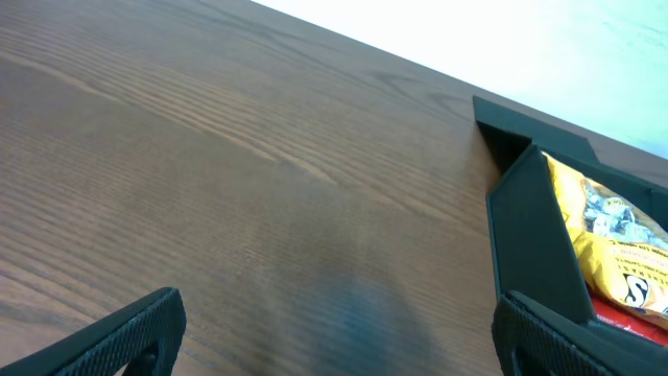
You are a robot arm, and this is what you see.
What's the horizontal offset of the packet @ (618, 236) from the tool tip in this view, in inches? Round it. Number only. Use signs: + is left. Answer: -8
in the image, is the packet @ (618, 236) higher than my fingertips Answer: yes
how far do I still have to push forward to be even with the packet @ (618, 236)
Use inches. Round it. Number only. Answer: 5
